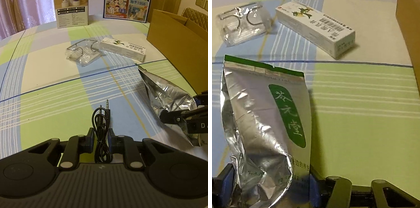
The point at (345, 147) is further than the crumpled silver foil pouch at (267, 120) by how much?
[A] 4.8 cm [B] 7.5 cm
[B]
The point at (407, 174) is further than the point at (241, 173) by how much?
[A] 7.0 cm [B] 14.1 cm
[A]
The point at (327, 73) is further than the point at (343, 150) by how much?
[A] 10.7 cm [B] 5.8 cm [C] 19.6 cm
[B]
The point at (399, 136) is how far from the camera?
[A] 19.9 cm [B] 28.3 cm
[A]
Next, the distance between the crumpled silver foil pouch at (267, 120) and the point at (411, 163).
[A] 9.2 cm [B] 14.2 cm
[B]
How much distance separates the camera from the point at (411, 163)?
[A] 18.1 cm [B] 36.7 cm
[A]
